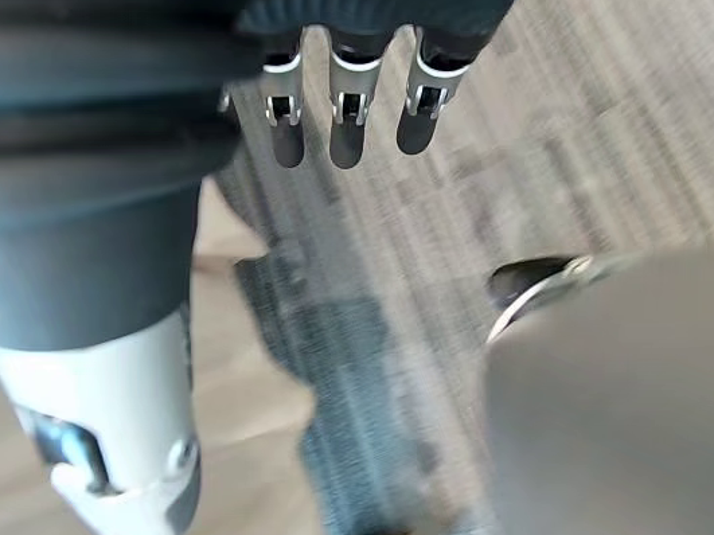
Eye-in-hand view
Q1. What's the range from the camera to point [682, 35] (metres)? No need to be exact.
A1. about 0.53m

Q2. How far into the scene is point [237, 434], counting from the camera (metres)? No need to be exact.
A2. about 0.26m

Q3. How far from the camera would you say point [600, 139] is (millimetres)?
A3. about 550mm

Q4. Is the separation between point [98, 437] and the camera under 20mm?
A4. no

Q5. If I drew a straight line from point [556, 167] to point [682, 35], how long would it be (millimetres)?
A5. about 214mm

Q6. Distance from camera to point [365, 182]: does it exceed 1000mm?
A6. no

